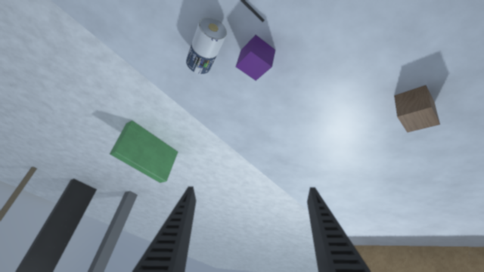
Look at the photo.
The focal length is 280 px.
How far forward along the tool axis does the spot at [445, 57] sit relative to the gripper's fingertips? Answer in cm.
19.3
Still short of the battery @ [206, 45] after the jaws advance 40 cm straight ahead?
No.
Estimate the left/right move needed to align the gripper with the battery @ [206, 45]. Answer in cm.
left: 5.1
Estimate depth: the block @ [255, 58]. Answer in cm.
31.3
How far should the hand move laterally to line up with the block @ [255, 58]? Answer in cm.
right: 0.5
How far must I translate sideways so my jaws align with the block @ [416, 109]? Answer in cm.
right: 19.5
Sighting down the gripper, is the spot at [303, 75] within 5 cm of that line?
No.
